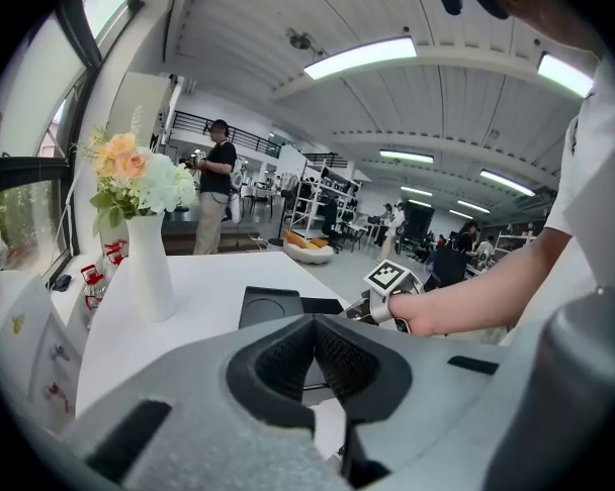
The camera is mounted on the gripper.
**Report the depth value at the container at <271, 308>. Report lengths in feet. Number only.**
1.0

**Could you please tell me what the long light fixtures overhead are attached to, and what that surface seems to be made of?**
The ceiling, seemingly metal panels

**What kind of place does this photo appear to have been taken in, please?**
A large indoor workshop or open office

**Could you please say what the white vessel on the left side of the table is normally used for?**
Holding flowers

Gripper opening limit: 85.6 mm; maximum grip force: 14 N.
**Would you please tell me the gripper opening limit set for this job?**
The gripper opening limit is 85.6 mm.

**Need to know if point <353, 118> is further from the camera than point <225, 261>. Answer yes or no.**
yes

